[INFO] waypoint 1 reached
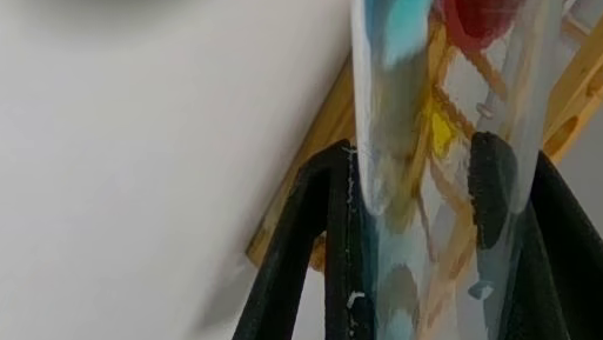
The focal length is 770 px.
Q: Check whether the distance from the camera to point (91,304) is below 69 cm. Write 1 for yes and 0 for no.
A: 1
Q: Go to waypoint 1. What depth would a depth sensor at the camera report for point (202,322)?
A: about 38.2 cm
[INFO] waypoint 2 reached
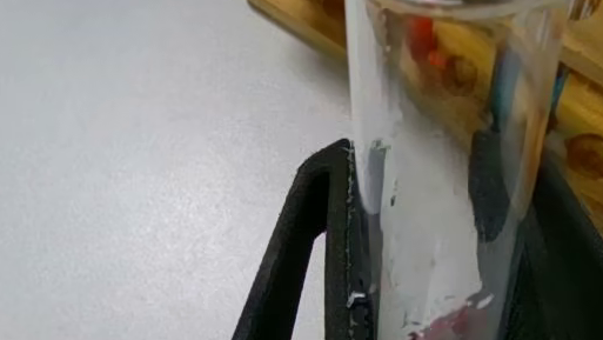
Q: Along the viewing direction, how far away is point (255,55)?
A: about 32.9 cm
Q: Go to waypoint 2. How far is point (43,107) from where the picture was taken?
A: about 32.7 cm
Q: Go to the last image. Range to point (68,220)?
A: about 30.1 cm
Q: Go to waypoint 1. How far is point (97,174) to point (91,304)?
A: about 6.9 cm
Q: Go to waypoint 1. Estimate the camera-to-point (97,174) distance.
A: about 24.9 cm
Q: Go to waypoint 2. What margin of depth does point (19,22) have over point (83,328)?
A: about 7.1 cm
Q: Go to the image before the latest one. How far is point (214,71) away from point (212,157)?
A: about 4.2 cm
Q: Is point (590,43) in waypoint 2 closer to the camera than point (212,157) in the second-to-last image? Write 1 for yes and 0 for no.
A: 1
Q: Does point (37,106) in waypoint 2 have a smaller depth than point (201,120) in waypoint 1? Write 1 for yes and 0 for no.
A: 0
